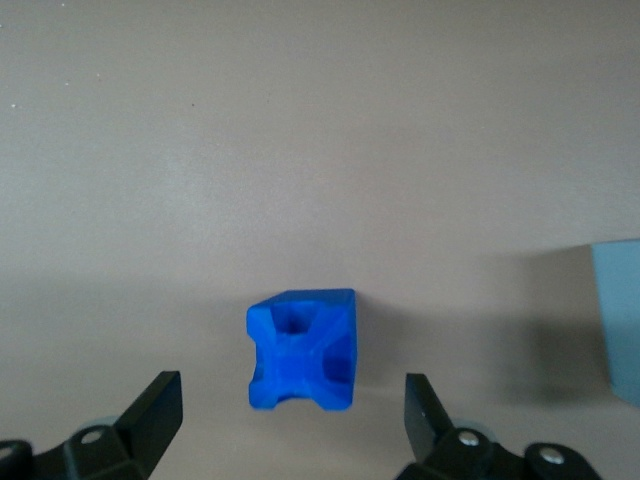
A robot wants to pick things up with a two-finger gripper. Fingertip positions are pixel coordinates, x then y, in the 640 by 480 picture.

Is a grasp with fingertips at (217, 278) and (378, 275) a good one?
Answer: No

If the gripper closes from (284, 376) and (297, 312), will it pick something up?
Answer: No

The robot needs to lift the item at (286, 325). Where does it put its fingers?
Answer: [[238, 344], [377, 344]]

